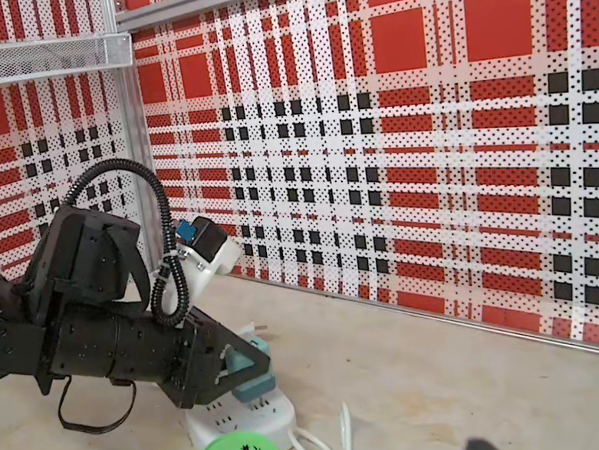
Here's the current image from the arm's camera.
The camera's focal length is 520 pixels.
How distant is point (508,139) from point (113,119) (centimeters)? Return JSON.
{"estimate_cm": 67.3}

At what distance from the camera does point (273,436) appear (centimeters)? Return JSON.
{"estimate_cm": 50.1}

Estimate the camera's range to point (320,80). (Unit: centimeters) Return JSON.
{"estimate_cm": 76.9}

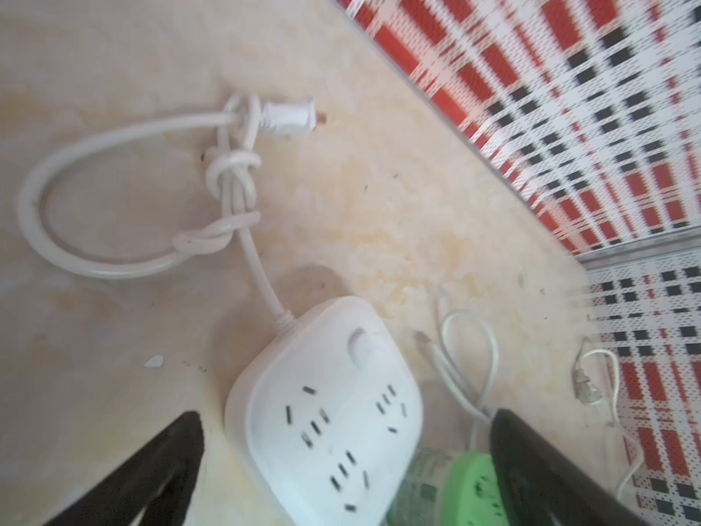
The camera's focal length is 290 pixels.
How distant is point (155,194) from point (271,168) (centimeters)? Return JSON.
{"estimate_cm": 7.0}

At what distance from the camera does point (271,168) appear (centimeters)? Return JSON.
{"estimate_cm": 19.2}

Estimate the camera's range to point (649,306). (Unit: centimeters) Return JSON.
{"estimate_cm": 63.7}

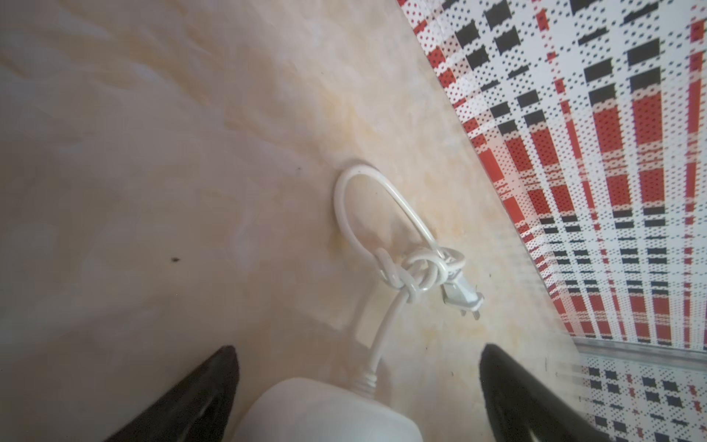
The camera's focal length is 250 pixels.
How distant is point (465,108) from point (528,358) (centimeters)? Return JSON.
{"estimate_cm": 35.7}

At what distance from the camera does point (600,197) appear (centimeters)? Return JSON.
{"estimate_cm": 40.1}

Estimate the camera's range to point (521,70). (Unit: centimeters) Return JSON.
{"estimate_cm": 30.6}

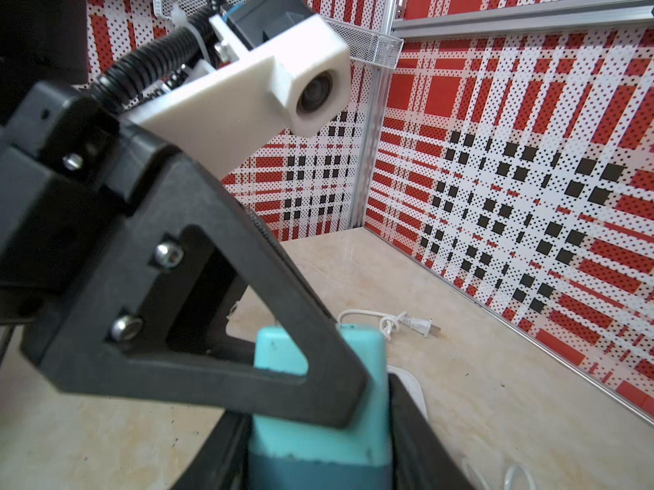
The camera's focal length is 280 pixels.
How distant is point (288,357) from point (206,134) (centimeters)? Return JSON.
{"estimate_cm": 8.1}

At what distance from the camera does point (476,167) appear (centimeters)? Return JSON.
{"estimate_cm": 56.7}

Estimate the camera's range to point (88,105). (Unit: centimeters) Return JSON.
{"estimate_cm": 6.7}

